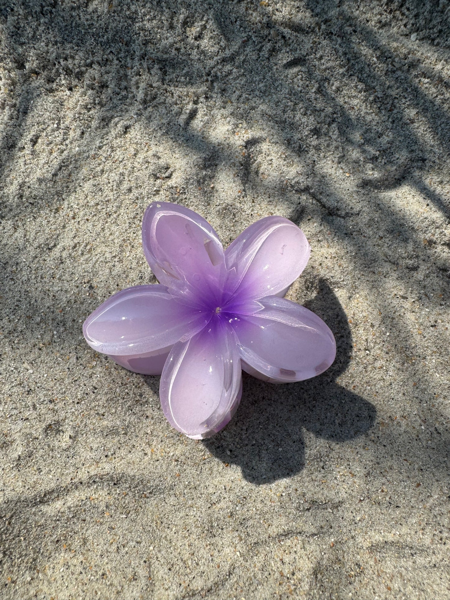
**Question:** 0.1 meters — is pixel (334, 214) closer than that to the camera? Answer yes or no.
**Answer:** no

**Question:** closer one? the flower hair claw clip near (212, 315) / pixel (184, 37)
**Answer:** flower hair claw clip near (212, 315)

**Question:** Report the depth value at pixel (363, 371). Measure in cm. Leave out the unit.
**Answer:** 19.4

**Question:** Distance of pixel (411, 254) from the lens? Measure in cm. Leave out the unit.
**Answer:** 20.0

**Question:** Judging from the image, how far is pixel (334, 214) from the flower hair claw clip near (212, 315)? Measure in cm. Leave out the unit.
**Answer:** 6.7

